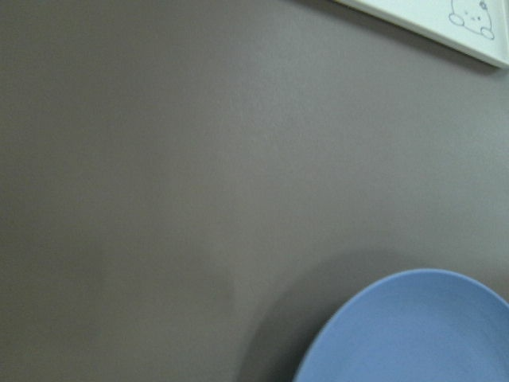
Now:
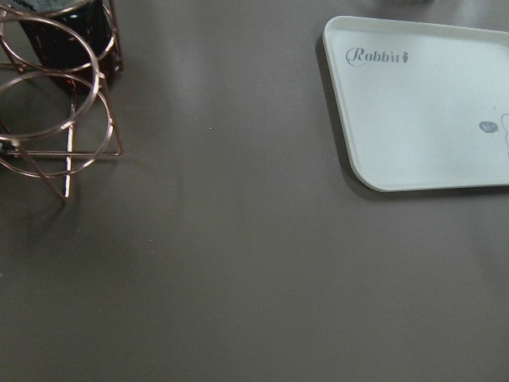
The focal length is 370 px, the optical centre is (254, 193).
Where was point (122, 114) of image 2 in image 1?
out of view
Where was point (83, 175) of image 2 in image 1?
out of view
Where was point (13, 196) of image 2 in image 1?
out of view
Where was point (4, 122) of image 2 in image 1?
out of view
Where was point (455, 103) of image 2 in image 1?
out of view
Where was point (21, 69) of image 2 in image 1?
out of view
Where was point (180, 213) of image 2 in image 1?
out of view
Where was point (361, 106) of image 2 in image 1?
out of view
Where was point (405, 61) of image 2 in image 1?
out of view
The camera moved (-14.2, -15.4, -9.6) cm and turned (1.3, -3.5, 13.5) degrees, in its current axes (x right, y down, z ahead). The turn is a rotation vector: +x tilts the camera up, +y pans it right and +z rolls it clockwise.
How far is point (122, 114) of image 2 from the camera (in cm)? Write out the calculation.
Same point in image 1: out of view, so can't triangulate
Depth ≈ 35.1 cm
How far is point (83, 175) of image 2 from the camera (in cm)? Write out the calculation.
Same point in image 1: out of view, so can't triangulate
Depth ≈ 32.4 cm
